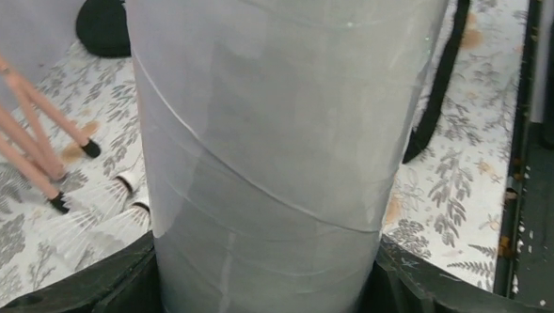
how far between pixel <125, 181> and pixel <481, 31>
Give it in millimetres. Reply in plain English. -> Somewhere around 469 millimetres.
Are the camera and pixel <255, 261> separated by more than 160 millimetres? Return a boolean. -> false
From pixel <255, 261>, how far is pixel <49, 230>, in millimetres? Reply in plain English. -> Roughly 484 millimetres in a straight line.
